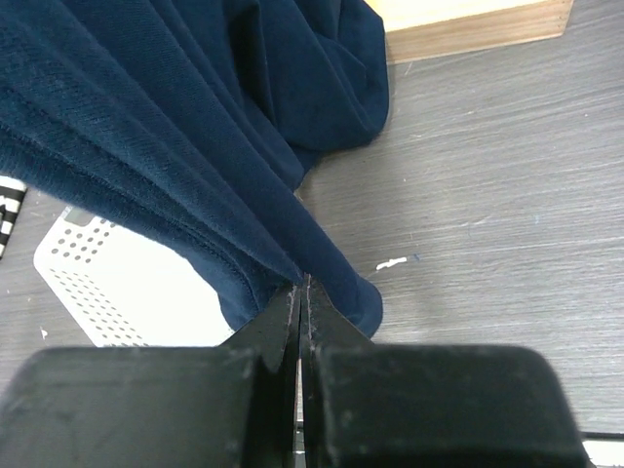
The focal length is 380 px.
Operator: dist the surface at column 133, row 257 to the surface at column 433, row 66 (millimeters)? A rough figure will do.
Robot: 444 millimetres.
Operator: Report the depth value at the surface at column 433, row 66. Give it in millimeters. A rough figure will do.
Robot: 436 millimetres.
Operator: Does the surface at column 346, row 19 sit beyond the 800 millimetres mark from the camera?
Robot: No.
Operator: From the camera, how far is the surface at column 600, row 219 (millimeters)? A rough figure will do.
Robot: 335 millimetres.
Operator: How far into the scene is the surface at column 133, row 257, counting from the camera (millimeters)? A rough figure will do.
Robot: 509 millimetres.
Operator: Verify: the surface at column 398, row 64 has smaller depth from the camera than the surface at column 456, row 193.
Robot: No.
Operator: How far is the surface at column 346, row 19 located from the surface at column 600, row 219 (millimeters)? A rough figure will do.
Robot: 307 millimetres.
